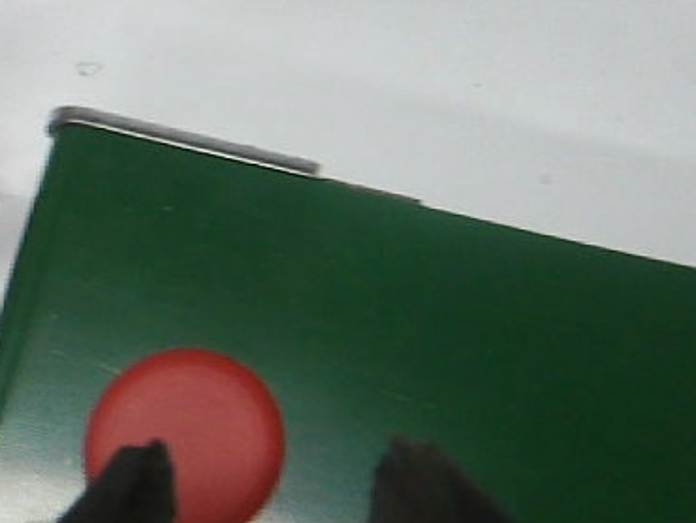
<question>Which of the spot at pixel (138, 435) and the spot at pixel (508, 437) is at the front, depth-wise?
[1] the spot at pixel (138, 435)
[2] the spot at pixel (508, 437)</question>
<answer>[1] the spot at pixel (138, 435)</answer>
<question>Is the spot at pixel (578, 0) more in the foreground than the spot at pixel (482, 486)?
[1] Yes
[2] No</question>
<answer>[2] No</answer>
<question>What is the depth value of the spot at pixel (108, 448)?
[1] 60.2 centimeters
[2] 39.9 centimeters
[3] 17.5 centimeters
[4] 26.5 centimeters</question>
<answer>[3] 17.5 centimeters</answer>
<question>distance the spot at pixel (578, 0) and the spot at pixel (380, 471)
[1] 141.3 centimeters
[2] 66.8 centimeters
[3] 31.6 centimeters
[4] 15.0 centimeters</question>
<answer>[3] 31.6 centimeters</answer>
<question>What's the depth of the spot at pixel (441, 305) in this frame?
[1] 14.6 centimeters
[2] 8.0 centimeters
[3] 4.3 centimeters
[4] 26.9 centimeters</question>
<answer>[4] 26.9 centimeters</answer>
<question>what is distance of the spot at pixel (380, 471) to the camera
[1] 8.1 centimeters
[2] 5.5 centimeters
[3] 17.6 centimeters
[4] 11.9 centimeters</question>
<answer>[4] 11.9 centimeters</answer>
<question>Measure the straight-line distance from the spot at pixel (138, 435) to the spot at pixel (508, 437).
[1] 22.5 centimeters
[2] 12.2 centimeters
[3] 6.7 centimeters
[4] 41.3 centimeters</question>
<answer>[2] 12.2 centimeters</answer>
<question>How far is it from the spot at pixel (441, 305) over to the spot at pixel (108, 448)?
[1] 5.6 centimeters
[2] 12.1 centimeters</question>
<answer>[2] 12.1 centimeters</answer>
